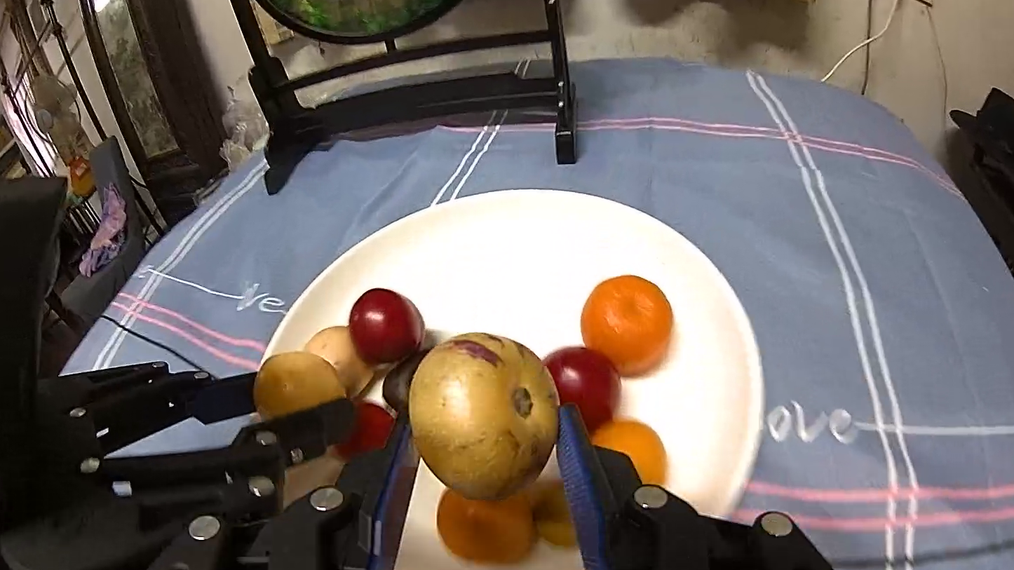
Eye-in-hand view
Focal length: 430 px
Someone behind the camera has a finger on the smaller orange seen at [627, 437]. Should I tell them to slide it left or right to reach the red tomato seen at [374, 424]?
Left.
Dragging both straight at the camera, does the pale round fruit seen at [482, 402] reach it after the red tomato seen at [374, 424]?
No.
